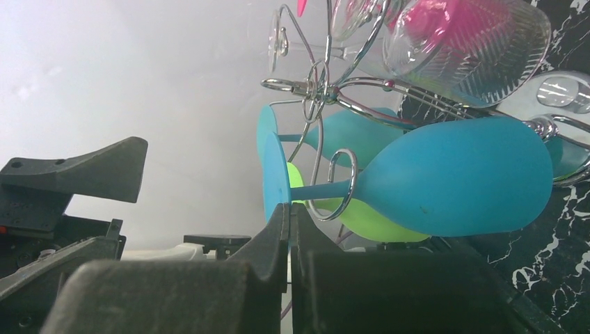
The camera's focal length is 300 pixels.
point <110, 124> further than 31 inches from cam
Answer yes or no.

No

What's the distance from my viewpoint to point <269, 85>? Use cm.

Maybe 26.4 centimetres.

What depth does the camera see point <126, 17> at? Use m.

Roughly 0.520 metres.

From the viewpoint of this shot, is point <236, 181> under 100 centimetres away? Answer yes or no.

Yes

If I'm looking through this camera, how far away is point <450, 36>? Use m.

It's about 0.162 metres away.

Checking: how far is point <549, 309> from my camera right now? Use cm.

Looks like 36.3 centimetres.

